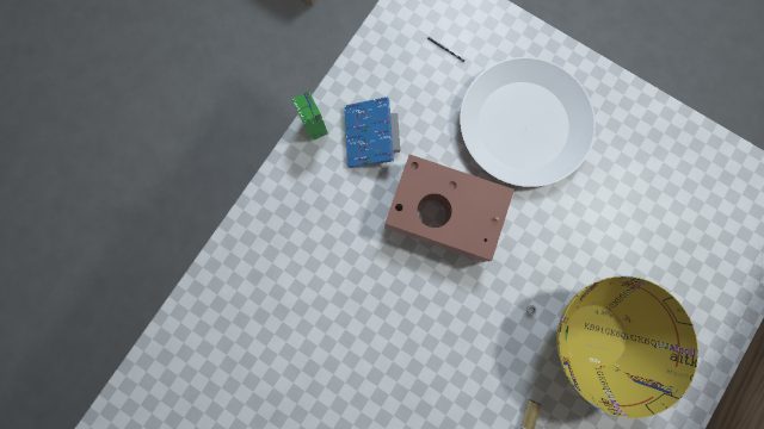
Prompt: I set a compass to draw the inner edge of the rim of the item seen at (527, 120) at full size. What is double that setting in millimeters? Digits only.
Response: 205

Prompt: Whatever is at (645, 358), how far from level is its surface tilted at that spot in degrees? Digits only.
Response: 59

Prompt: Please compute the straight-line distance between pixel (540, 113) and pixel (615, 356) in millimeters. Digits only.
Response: 388

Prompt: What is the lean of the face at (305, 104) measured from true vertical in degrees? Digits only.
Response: 90

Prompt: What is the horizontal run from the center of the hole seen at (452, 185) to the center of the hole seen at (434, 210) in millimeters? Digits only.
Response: 45

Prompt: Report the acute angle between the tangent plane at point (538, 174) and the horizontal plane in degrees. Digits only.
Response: 33

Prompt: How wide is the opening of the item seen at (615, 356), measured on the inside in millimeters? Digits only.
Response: 177

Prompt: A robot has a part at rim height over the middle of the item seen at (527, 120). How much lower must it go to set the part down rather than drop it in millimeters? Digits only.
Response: 21

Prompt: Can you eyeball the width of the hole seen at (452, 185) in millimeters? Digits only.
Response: 13

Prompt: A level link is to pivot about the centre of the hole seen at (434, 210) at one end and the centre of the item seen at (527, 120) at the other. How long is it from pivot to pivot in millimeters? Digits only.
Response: 210

